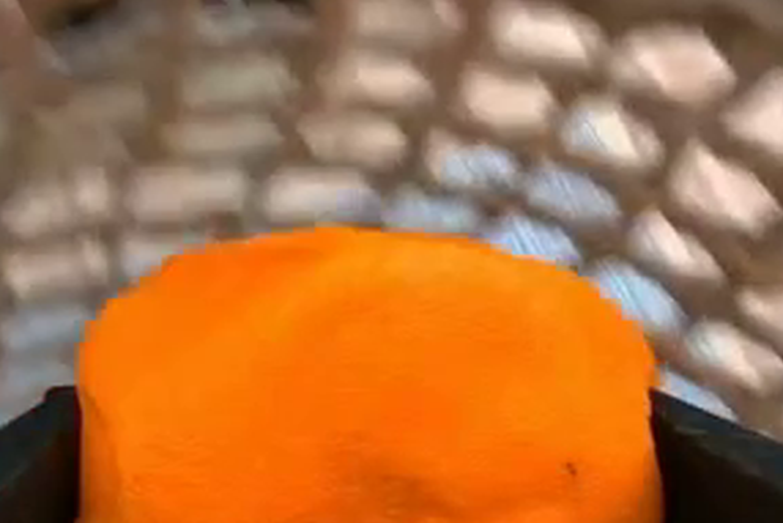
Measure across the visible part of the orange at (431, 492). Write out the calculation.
Physical size ≈ 6.1 cm
Edges: (80, 492), (661, 492)
Apparent size = 661 - 80 = 581 px
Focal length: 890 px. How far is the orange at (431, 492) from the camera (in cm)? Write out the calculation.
Depth = focal length · physical size / apparent size = 890 · 6.1 / 581 = 9.3 cm
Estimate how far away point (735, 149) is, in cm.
14.1
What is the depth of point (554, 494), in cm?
8.8
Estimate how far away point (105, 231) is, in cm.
20.5
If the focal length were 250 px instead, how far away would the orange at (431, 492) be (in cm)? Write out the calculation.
Depth = focal length · physical size / apparent size = 250 · 6.1 / 581 = 2.6 cm
